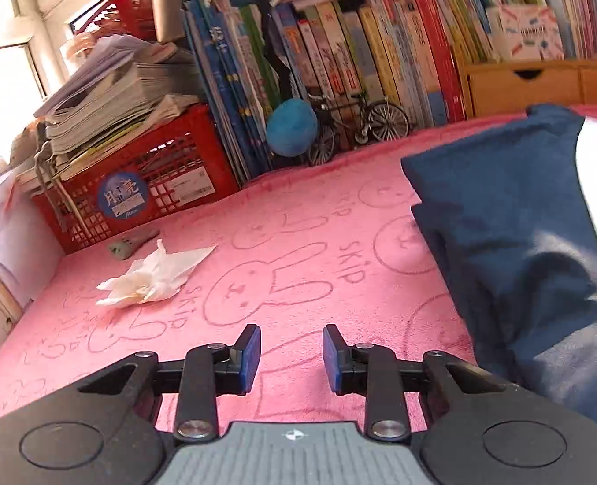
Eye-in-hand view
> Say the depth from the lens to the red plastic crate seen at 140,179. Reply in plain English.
The red plastic crate seen at 140,179 sits 45.2 cm from the camera.
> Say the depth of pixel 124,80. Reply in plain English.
Pixel 124,80 sits 33.9 cm from the camera.
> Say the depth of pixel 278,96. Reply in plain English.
Pixel 278,96 sits 41.6 cm from the camera.
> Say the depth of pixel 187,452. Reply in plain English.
Pixel 187,452 sits 5.2 cm from the camera.
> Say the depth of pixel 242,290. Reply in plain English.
Pixel 242,290 sits 24.3 cm from the camera.
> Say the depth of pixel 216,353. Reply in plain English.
Pixel 216,353 sits 9.9 cm from the camera.
